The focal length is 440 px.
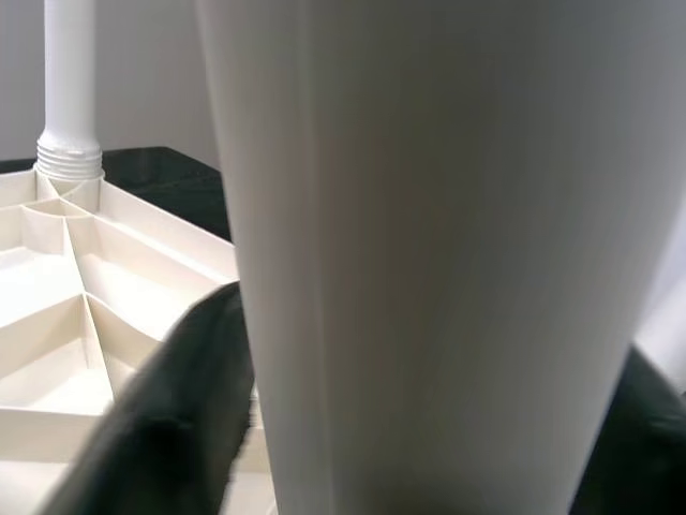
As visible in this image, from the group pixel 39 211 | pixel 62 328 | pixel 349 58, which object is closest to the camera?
pixel 349 58

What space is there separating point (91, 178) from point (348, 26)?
424mm

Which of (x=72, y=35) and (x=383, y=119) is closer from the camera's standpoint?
(x=383, y=119)

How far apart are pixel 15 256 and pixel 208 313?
0.35 metres

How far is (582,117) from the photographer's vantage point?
1.70 inches

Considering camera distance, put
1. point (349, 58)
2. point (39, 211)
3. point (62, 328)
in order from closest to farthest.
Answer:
1. point (349, 58)
2. point (62, 328)
3. point (39, 211)

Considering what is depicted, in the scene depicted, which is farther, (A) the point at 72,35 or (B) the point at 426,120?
(A) the point at 72,35

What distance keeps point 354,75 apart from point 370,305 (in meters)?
0.03

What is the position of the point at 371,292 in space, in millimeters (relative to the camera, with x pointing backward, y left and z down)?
(-52, -3, 5)

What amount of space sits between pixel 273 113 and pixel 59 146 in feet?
1.36

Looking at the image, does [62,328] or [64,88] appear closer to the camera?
[62,328]

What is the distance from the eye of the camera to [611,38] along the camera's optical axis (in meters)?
0.04

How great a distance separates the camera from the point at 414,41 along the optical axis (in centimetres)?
4.0

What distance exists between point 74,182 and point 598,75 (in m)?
0.44

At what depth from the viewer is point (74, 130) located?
1.248 ft

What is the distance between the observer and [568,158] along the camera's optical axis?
0.04 metres

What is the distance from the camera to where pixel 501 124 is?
0.140ft

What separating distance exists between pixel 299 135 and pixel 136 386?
0.145 feet

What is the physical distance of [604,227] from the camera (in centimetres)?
4.9

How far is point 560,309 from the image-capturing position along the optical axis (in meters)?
0.05

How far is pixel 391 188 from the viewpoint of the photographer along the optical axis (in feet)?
0.15

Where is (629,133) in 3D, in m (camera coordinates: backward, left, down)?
(-0.045, -0.030, -0.012)

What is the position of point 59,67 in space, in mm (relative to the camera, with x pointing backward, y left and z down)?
(-361, 240, -154)
